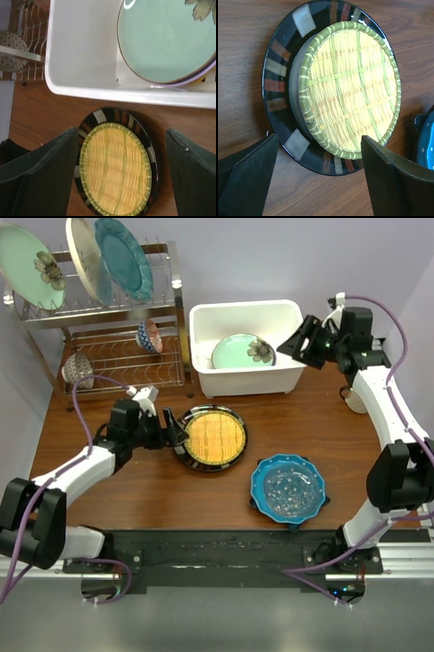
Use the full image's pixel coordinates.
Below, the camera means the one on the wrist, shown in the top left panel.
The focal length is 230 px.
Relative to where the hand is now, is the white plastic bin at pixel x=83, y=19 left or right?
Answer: Going by the photo, left.
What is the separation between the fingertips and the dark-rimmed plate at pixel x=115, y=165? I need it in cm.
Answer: Close to 30.8cm.
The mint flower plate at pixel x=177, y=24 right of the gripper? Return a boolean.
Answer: True
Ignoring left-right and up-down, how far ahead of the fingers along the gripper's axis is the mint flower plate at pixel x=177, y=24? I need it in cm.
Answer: 22.4cm or so.
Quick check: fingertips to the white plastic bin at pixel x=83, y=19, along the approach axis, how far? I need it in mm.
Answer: Still 290mm.
